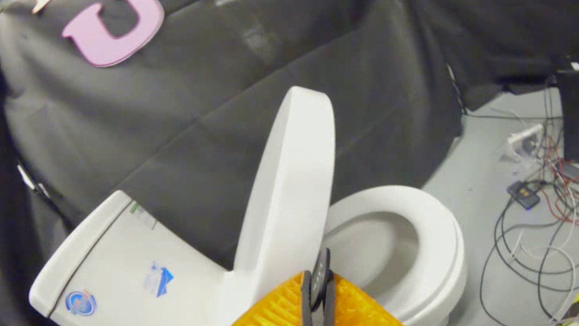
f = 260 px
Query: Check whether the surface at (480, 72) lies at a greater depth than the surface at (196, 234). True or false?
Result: true
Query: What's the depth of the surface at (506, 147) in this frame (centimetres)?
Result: 69.3 cm, roughly.
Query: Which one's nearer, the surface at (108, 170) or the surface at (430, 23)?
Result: That would be the surface at (108, 170).
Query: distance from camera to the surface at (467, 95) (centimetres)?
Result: It's about 104.5 cm away.
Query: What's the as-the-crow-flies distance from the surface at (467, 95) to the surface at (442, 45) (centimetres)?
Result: The distance is about 31.9 cm.
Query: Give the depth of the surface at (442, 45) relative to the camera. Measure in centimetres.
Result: The surface at (442, 45) sits about 97.1 cm away.
